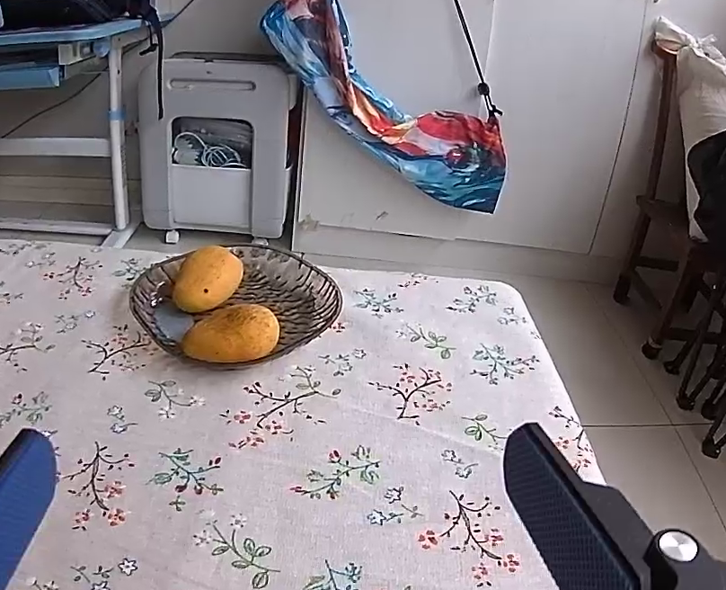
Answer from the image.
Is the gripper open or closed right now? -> It's open.
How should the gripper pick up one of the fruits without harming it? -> Grip it gently around its sides with light pressure so the soft flesh doesn't bruise.
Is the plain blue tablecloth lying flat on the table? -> The tablecloth is white with a floral pattern, not plain blue.
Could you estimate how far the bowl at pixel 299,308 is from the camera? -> Close to 41.5 cm.
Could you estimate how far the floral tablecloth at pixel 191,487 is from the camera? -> Its depth is about 26.6 cm.
